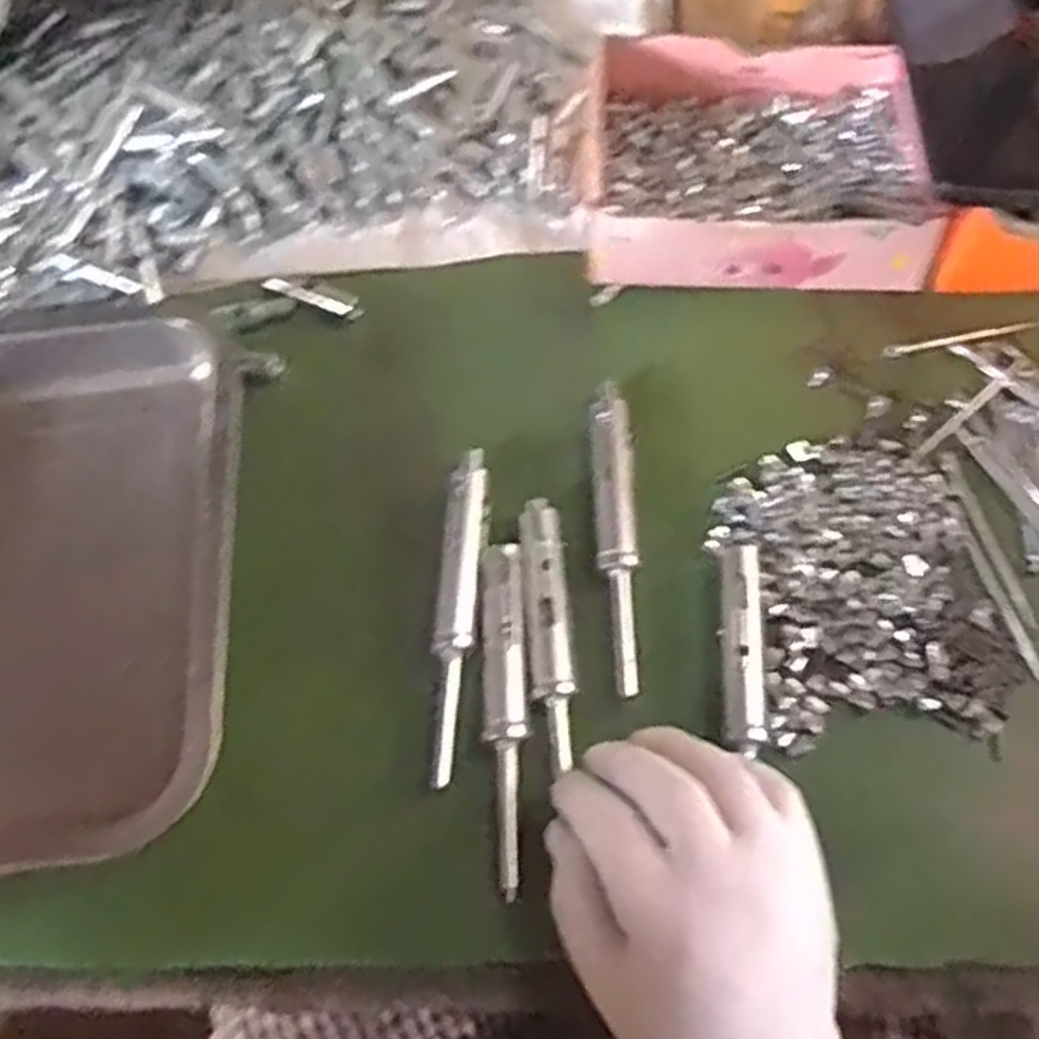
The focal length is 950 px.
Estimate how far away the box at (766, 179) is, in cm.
50.0
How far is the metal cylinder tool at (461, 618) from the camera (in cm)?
41.8
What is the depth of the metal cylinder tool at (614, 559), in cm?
43.1
